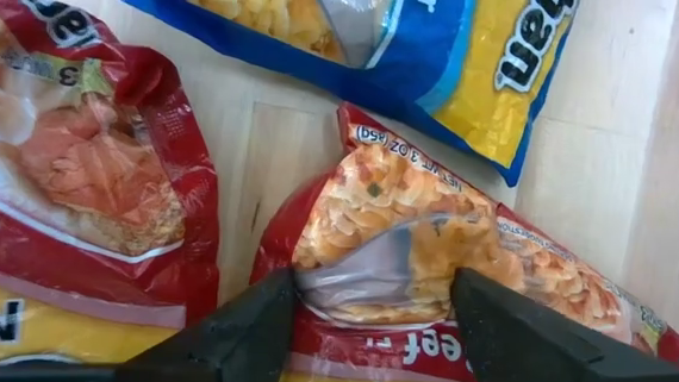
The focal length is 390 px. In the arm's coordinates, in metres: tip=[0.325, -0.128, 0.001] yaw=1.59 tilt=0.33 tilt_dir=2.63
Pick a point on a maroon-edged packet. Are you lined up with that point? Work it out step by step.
Maroon-edged packet: at (431, 257)
Going straight down, the gripper lands at: (373, 285)
Gap right in the image ≈ 0.010 m
Gap up in the image ≈ 0.011 m
Image right, in the arm's axes = (cos(yaw), sin(yaw)) = (cos(1.59), sin(1.59)) = (-0.019, 1.000)
Image up, in the arm's axes = (-sin(yaw), cos(yaw)) = (-1.000, -0.019)
Move = gap right × image right + gap up × image up = 0.010 × (-0.019, 1.000) + 0.011 × (-1.000, -0.019) = (-0.011, 0.010) m
Goal = tip + move = (0.325, -0.128) + (-0.011, 0.010) = (0.314, -0.118) m
Length of the move = √((-0.011)² + 0.010²) = 0.015 m
Lined up (within 0.02 m)? 0.015 < 0.02, so yes
